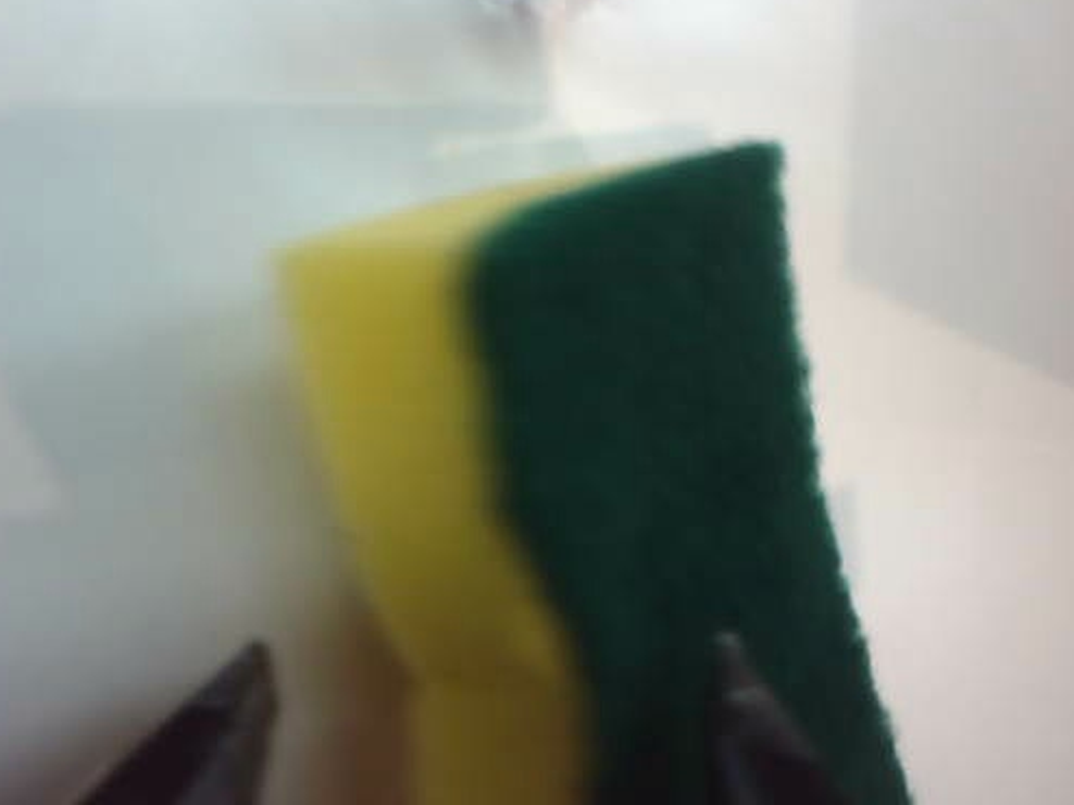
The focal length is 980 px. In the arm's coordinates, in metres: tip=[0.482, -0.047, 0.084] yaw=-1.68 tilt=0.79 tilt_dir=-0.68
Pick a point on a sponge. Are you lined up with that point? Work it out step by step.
Sponge: pixel (590, 481)
Where the gripper would land if lowered vertically: (366, 606)
Gap right in the picture: about 0.023 m
Gap up in the picture: about 0.018 m
Picture right, in the arm's axes = (cos(yaw), sin(yaw)) = (cos(-1.68), sin(-1.68)) = (-0.109, -0.994)
Picture up, in the arm's axes = (-sin(yaw), cos(yaw)) = (0.994, -0.109)
Move = gap right * picture right + gap up * picture up = 0.023 * (-0.109, -0.994) + 0.018 * (0.994, -0.109) = (0.015, -0.025) m
Goal = tip + move = (0.482, -0.047) + (0.015, -0.025) = (0.497, -0.072) m
Length of the move = sqrt(0.015^2 + (-0.025)^2) = 0.029 m
Lined up (within 0.02 m)? 0.029 >= 0.02, so no
